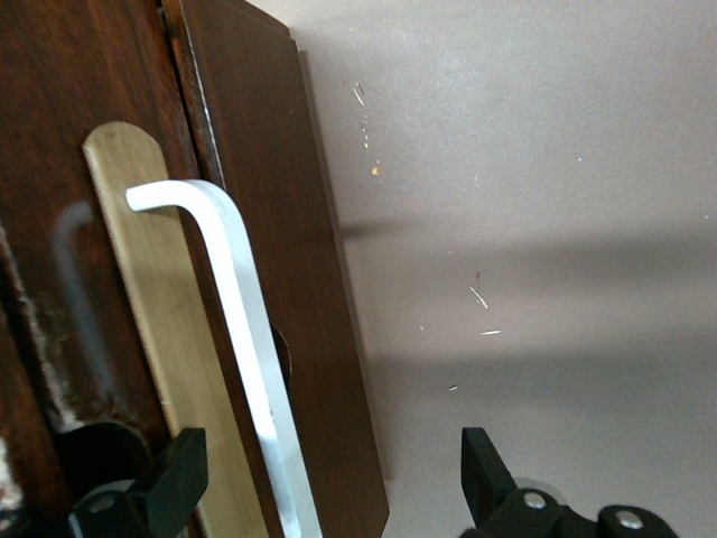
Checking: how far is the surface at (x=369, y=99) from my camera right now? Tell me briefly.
Somewhere near 260mm.
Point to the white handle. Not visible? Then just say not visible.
(x=241, y=336)
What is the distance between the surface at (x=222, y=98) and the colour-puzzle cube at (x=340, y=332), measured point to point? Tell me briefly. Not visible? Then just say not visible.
not visible
